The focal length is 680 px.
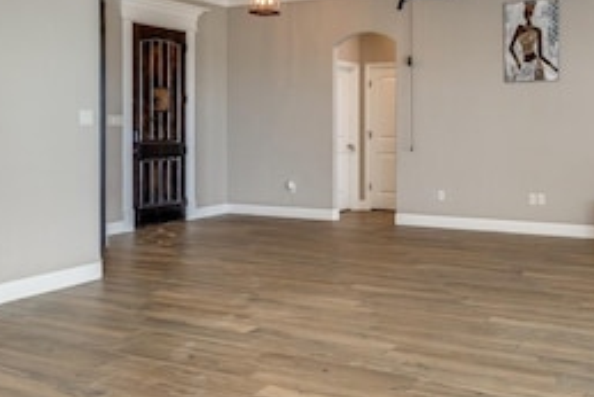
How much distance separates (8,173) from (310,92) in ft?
14.8

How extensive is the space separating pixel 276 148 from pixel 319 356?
558 centimetres

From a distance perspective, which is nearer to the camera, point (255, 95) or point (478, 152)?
point (478, 152)

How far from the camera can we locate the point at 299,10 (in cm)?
867

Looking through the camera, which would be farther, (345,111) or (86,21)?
(345,111)

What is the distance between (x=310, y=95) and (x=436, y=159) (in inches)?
74.6

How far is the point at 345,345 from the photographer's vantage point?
3891mm

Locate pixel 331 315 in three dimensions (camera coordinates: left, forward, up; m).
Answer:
(-0.24, 4.48, -0.74)

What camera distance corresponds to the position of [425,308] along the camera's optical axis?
4.58m

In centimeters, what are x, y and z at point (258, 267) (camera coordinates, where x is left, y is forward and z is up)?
(30, 599, -57)

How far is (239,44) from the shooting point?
9.18 meters

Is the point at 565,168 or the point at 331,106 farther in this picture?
the point at 331,106

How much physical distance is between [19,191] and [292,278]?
2096mm

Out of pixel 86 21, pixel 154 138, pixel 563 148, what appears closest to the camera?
pixel 86 21

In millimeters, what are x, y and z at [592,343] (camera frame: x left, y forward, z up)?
(-1673, 3761, -805)

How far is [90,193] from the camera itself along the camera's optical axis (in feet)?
18.4

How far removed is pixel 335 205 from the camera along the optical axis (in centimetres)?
876

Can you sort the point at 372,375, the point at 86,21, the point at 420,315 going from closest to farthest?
the point at 372,375
the point at 420,315
the point at 86,21

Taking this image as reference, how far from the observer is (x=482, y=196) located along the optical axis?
767 cm

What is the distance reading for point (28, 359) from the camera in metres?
3.85

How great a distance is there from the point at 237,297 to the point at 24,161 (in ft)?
5.90

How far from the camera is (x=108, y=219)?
26.0ft

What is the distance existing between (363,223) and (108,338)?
15.6 feet
